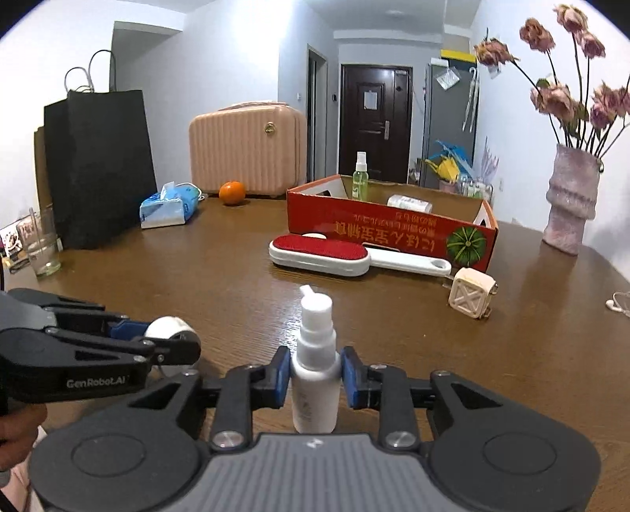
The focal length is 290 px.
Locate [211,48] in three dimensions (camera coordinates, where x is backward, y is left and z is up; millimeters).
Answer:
(-2342, 1169, 2608)

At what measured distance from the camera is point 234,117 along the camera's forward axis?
624 millimetres

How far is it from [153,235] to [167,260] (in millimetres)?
150

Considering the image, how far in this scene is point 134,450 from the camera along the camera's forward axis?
0.158ft

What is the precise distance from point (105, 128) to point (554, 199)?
0.981m

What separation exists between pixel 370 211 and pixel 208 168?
0.515m

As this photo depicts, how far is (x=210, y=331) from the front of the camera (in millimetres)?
265

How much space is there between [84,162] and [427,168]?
3064 mm

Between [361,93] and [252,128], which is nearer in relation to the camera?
[252,128]

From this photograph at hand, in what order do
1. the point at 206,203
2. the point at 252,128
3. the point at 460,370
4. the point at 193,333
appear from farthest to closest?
the point at 206,203 → the point at 252,128 → the point at 460,370 → the point at 193,333

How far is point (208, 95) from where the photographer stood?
2.634 m

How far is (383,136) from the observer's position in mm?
4279

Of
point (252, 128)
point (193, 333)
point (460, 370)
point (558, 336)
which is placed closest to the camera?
point (193, 333)

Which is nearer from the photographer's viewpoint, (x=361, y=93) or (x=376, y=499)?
(x=376, y=499)

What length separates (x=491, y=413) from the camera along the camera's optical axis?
6.3cm

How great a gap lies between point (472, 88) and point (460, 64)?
0.325 meters

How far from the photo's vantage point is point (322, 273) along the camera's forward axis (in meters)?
0.370

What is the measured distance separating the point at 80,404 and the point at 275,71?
3089 millimetres

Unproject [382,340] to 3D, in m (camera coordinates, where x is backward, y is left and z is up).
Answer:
(-0.259, -0.061, -0.053)

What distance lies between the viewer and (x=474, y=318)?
0.285 m

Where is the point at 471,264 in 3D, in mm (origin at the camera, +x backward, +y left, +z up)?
(-373, -221, 25)

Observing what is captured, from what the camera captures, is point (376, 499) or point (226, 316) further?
point (226, 316)

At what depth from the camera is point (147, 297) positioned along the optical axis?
31.4 cm
